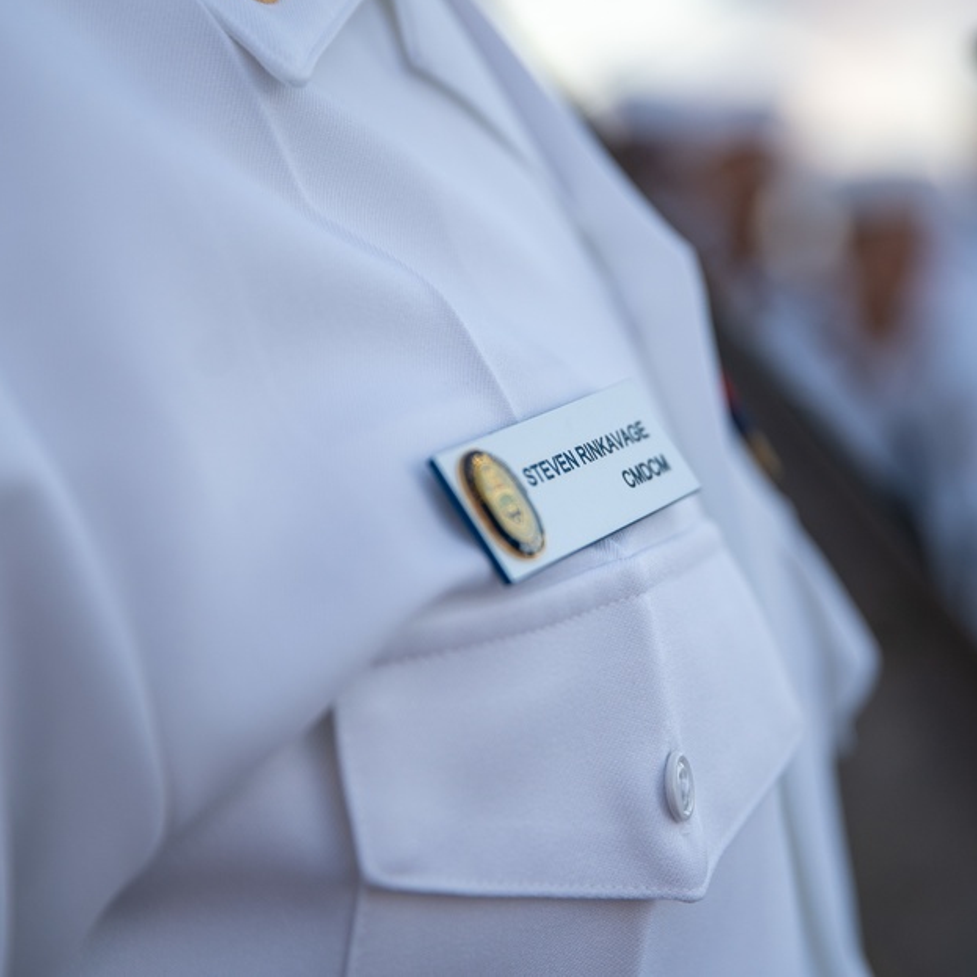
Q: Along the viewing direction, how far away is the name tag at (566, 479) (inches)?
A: 12.3 inches
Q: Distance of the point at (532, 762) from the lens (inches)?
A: 11.8 inches
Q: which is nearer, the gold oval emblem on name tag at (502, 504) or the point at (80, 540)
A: the point at (80, 540)
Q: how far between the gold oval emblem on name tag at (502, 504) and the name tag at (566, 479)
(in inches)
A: 0.9 inches
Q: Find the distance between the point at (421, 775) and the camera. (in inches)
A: 11.4 inches
